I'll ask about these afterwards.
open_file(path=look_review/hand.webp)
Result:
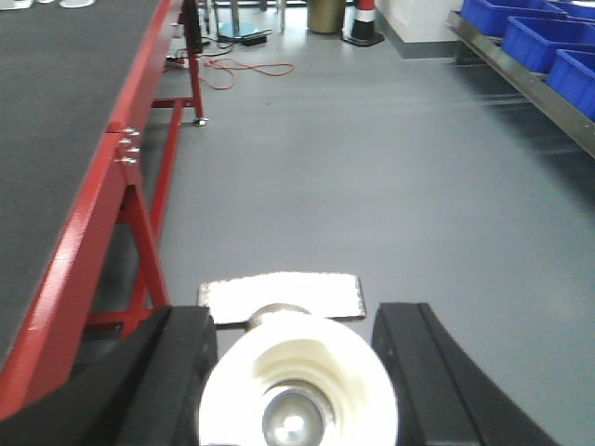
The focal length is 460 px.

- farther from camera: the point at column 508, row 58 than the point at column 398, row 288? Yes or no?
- Yes.
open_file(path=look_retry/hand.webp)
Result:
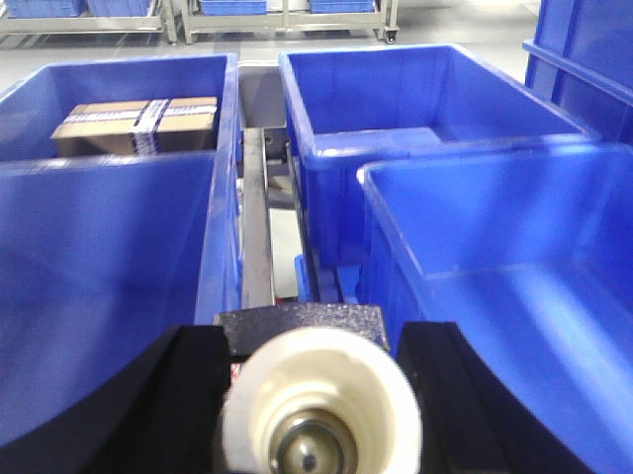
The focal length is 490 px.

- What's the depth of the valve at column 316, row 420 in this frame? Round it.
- The distance from the camera to the valve at column 316, row 420 is 0.1 m.
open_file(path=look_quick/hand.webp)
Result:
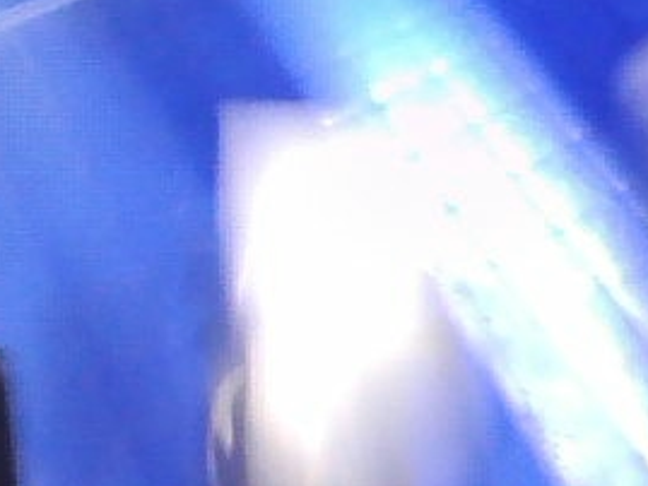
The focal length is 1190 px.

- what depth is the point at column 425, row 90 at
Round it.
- Measured from the camera, the point at column 425, row 90 is 0.4 m away.
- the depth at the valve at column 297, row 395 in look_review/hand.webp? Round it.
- The distance from the camera to the valve at column 297, row 395 in look_review/hand.webp comes out to 0.1 m.
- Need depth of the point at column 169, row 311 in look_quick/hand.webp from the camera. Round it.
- Measured from the camera, the point at column 169, row 311 in look_quick/hand.webp is 0.3 m away.
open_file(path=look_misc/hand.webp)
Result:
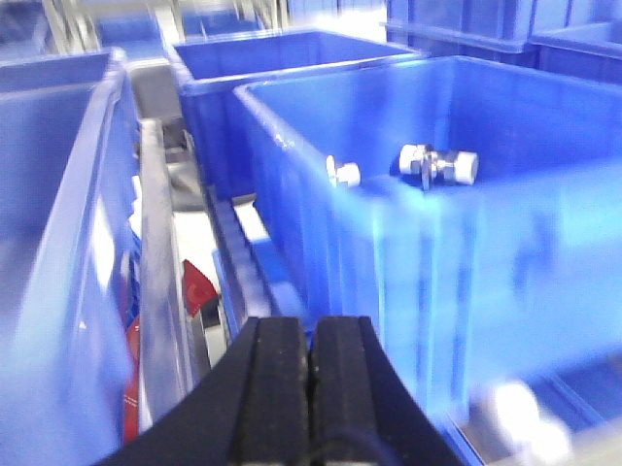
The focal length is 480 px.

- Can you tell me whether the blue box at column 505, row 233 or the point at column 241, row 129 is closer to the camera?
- Depth-wise, of the blue box at column 505, row 233 and the point at column 241, row 129, the nearer is the blue box at column 505, row 233.
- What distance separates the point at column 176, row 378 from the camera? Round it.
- The point at column 176, row 378 is at a depth of 0.3 m.
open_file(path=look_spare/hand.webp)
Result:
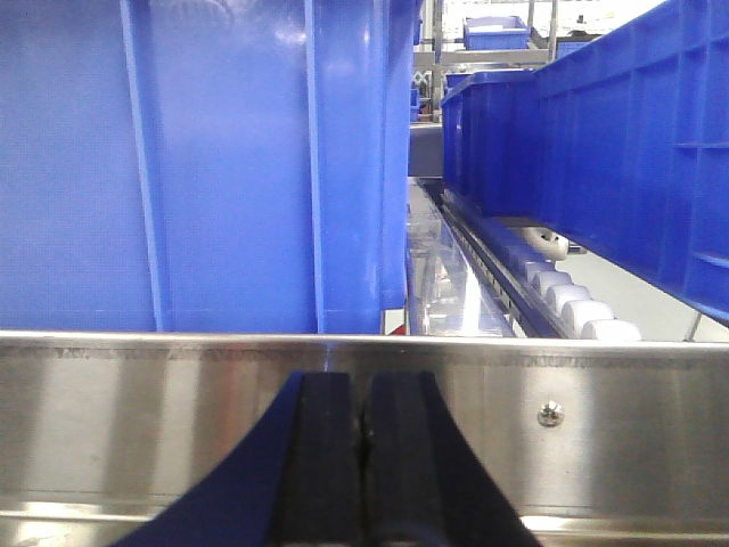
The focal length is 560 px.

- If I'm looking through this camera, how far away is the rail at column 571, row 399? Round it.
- The camera sees the rail at column 571, row 399 at a depth of 0.2 m.
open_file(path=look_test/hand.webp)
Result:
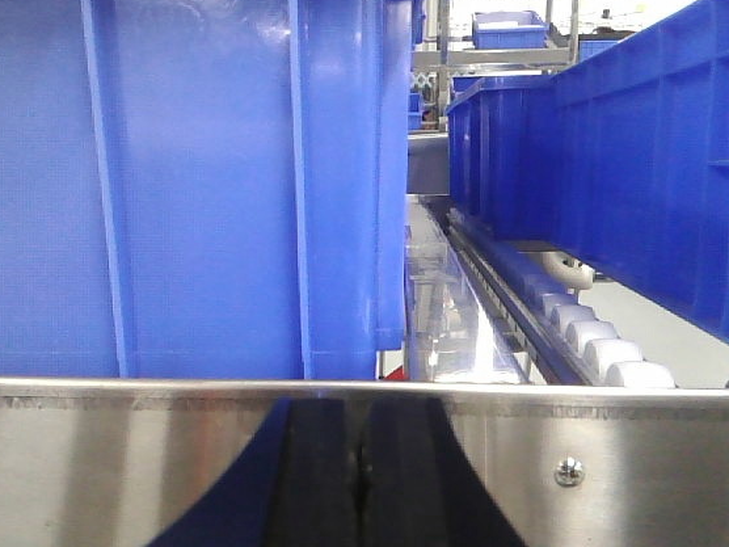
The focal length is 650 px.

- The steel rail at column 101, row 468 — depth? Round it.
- The distance from the camera to the steel rail at column 101, row 468 comes out to 0.2 m.
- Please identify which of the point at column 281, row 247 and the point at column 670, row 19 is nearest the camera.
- Comparing the point at column 281, row 247 and the point at column 670, row 19, the smaller distance from the camera belongs to the point at column 281, row 247.
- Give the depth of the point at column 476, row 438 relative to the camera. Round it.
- The point at column 476, row 438 sits 0.2 m from the camera.
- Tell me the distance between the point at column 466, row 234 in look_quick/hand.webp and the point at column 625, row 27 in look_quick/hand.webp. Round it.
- The distance from the point at column 466, row 234 in look_quick/hand.webp to the point at column 625, row 27 in look_quick/hand.webp is 0.1 m.
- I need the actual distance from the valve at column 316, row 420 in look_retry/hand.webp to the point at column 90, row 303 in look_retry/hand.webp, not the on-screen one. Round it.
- Measured in 3D, the distance from the valve at column 316, row 420 in look_retry/hand.webp to the point at column 90, row 303 in look_retry/hand.webp is 0.5 m.
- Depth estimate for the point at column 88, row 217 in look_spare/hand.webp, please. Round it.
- The point at column 88, row 217 in look_spare/hand.webp lies at roughly 0.2 m from the camera.
